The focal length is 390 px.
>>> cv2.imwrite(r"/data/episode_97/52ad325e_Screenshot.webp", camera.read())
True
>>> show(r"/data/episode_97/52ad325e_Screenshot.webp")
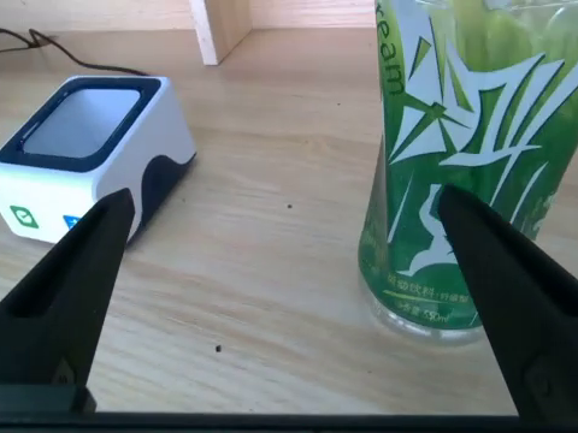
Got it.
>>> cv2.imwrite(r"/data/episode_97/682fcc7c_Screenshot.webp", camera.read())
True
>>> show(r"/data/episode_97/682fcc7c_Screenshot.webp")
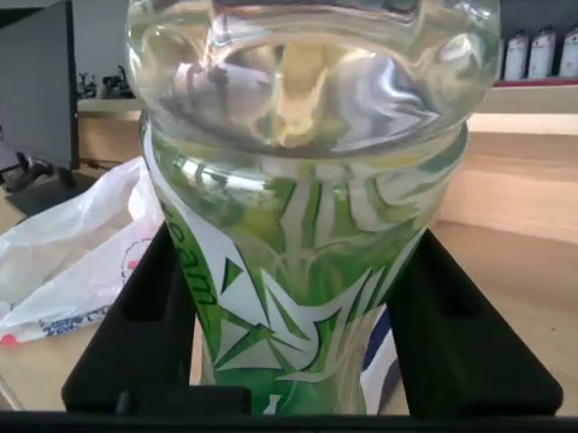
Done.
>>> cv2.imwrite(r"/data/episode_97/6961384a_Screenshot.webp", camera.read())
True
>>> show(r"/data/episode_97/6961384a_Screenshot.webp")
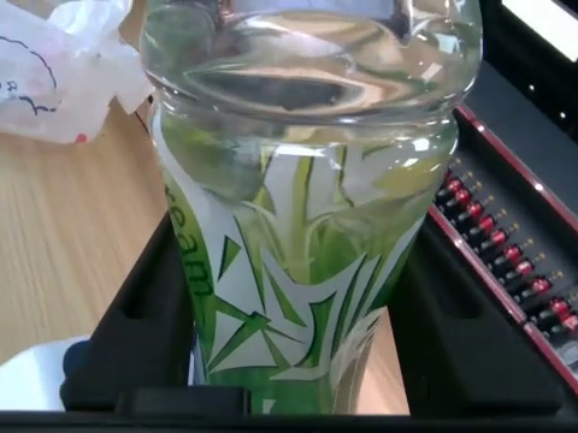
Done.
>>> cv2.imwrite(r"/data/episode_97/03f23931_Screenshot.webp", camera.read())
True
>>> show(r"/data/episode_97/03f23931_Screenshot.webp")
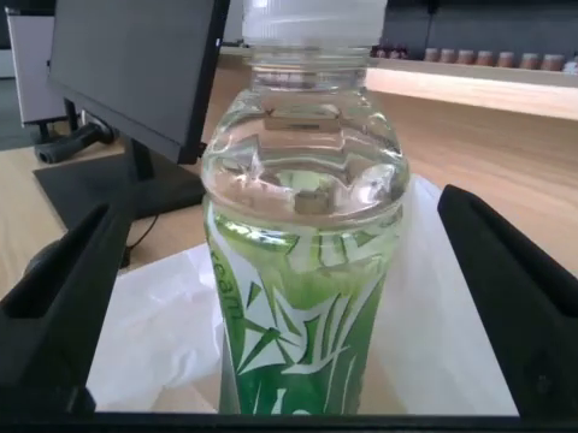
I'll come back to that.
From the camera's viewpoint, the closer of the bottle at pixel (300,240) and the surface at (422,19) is the bottle at pixel (300,240).
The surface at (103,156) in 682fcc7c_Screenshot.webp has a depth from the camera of 105.2 cm.
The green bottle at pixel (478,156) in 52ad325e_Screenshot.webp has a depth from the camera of 11.7 cm.
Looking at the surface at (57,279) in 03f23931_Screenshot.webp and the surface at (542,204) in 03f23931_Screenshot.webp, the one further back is the surface at (542,204) in 03f23931_Screenshot.webp.
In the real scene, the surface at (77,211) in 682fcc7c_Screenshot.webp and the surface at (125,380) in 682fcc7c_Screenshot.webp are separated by 60.7 cm, point to point.
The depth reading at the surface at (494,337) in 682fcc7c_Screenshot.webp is 7.6 cm.
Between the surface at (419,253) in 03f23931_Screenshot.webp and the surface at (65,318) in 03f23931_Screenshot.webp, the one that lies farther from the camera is the surface at (419,253) in 03f23931_Screenshot.webp.
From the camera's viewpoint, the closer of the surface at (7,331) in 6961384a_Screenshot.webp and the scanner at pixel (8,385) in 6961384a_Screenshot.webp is the scanner at pixel (8,385) in 6961384a_Screenshot.webp.
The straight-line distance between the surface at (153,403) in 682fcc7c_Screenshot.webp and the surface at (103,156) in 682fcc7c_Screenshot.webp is 112.0 cm.
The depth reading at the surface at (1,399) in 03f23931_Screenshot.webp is 5.7 cm.
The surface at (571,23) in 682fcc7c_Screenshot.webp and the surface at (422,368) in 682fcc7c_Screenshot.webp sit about 202.3 cm from each other.
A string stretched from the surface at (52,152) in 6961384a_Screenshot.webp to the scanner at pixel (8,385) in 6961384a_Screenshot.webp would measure 23.9 cm.
